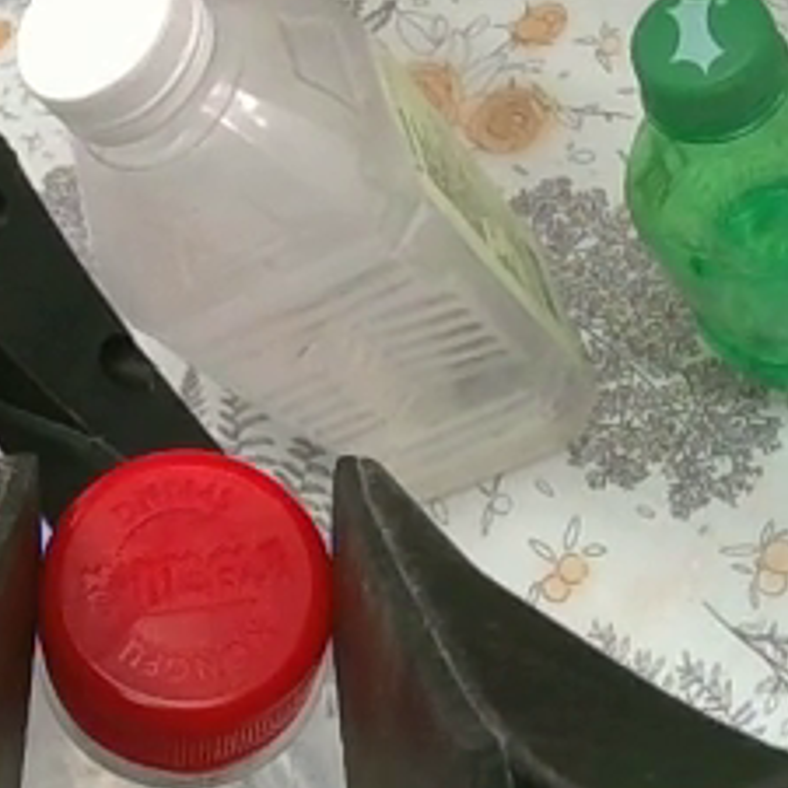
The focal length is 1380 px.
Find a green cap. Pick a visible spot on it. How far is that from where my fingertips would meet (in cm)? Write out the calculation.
Where the fingertips would meet: at (188, 493), depth ≈ 14.9 cm
Green cap: at (709, 54), depth ≈ 28.7 cm
Ahead = object depth - fingertip depth = 28.7 - 14.9 = 13.8 cm
Right of the fingertips ≈ 10.8 cm
Down from the fingertips ≈ -7.4 cm
Straight-line distance = √(ahead² + right² + down²) = √(13.8² + 10.8² + (-7.4)²) = 19.0 cm
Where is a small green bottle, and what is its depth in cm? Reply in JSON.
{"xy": [765, 197], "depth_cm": 31.5}
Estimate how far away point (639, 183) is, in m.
0.334
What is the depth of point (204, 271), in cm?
31.7
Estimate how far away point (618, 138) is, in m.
0.472
